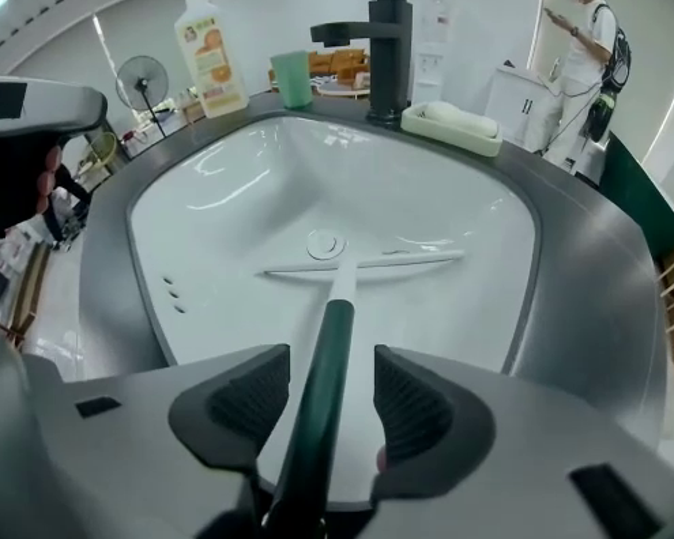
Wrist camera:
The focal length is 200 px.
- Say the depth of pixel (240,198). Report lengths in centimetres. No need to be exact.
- Pixel (240,198) sits about 30 cm away.
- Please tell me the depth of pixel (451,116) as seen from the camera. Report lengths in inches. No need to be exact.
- I'd say 8 in.
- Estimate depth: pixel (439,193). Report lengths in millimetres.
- Around 222 mm.
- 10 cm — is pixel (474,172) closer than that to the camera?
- nope
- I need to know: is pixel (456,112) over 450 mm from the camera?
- nope
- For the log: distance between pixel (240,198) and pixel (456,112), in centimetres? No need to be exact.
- About 34 cm apart.
